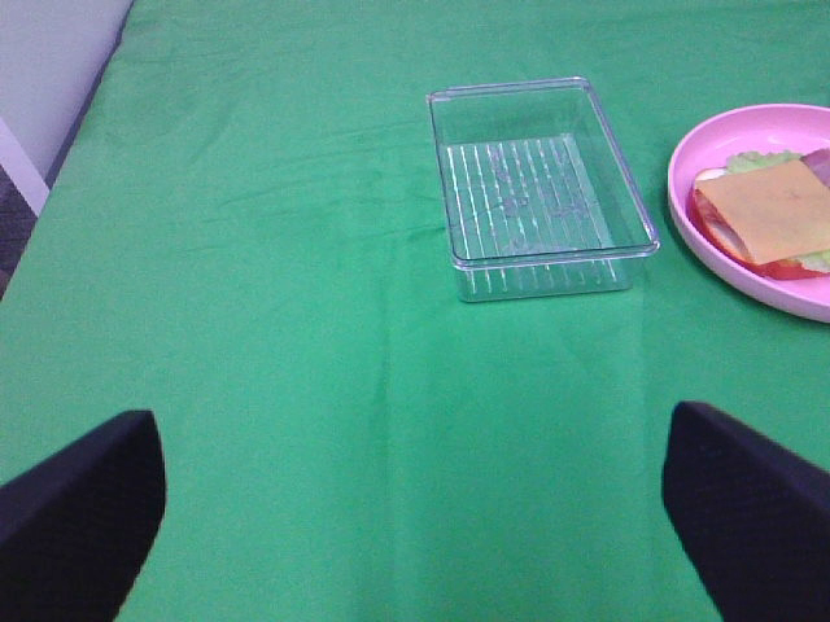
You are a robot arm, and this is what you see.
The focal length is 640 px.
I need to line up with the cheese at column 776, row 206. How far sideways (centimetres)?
About 25.8 centimetres to the right, I think.
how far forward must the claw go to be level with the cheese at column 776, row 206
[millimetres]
Something like 333 millimetres.
